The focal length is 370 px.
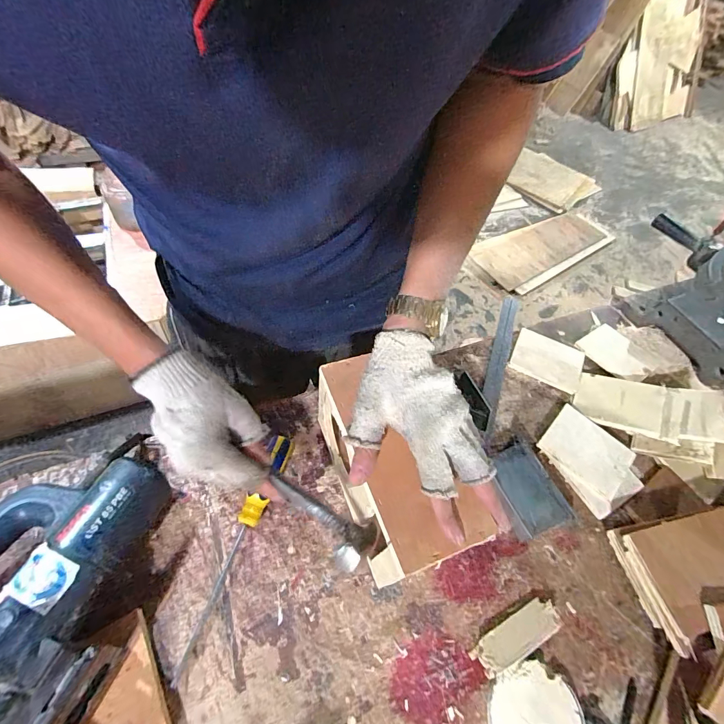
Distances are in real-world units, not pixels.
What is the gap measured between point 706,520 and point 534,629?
22.9cm

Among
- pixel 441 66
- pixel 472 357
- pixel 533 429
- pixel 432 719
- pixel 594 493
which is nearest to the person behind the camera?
pixel 441 66

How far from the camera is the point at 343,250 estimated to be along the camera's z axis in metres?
0.333

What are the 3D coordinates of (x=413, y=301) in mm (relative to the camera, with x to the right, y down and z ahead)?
(47, -56, 338)

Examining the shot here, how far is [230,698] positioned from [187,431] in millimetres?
239

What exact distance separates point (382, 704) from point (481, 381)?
14.94 inches

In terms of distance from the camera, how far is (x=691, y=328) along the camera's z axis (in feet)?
1.802

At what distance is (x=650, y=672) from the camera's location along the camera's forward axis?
0.355 meters

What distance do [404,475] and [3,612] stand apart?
329 mm

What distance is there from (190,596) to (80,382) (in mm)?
1035

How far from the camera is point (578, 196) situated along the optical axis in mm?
2098

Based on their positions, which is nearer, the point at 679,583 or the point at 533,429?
the point at 679,583

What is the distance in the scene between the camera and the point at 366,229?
322 millimetres

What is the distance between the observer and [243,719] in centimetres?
32.1

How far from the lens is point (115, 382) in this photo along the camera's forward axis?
1191 mm

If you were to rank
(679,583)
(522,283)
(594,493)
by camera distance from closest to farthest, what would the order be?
(679,583) → (594,493) → (522,283)

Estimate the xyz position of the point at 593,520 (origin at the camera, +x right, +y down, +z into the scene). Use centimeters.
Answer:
(27.3, 18.7, 43.6)

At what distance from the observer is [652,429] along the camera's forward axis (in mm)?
457

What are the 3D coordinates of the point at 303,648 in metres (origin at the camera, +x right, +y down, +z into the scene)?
(-0.055, 0.271, 0.351)

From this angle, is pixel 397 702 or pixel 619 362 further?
pixel 619 362

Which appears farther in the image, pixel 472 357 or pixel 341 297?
pixel 472 357

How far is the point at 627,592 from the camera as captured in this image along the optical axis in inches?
15.60

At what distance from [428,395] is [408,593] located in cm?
21.8
